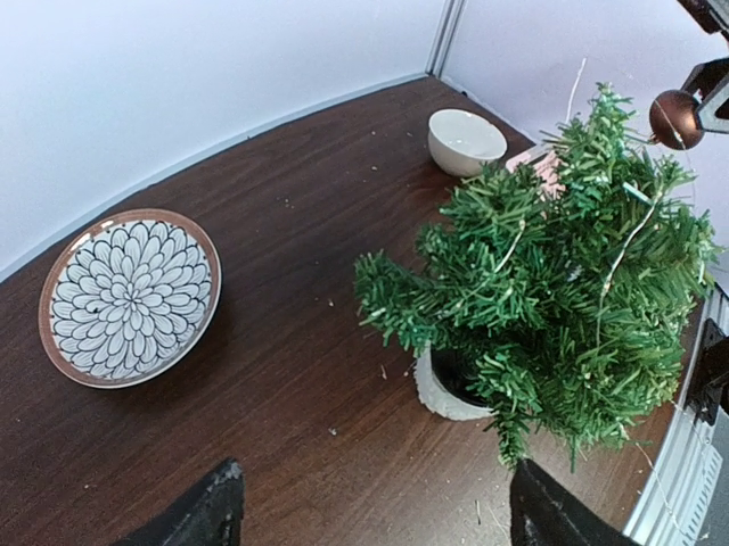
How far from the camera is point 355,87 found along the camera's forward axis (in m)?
0.652

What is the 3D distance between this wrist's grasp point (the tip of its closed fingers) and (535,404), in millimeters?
116

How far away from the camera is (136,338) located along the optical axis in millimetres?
325

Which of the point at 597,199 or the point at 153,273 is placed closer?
the point at 597,199

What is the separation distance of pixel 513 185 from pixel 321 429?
0.848 feet

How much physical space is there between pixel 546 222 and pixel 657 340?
0.087 m

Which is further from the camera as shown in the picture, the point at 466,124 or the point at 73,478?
the point at 466,124

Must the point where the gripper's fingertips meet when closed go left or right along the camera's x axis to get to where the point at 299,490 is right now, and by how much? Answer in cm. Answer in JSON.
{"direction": "left", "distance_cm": 6.6}

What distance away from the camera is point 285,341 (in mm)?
365

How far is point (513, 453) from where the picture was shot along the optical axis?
0.180m

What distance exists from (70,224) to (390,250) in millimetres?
424

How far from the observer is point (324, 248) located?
0.432 meters

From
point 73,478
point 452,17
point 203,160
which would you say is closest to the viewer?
point 73,478

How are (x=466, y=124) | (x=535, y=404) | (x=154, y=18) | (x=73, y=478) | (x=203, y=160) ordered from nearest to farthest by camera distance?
1. (x=535, y=404)
2. (x=73, y=478)
3. (x=154, y=18)
4. (x=203, y=160)
5. (x=466, y=124)

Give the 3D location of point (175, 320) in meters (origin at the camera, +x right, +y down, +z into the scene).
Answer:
(-0.196, 0.035, 0.344)

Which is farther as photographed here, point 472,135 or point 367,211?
point 472,135

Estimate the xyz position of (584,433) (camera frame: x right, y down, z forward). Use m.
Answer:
(0.110, 0.078, 0.170)

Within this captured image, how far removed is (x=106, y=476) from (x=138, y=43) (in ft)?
1.488

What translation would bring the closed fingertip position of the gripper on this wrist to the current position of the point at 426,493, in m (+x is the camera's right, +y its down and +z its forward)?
(0.045, 0.134, 0.214)

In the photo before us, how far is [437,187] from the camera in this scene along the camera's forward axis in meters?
0.522

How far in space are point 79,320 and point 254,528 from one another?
0.891ft

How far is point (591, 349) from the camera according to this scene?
0.169 metres

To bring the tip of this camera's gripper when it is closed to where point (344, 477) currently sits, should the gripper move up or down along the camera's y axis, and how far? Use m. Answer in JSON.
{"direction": "down", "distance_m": 0.115}

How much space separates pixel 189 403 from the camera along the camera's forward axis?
0.314 m

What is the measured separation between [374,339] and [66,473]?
339mm

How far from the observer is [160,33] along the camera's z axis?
33.2 centimetres

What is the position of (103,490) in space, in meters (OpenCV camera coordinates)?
(-0.244, 0.186, 0.251)
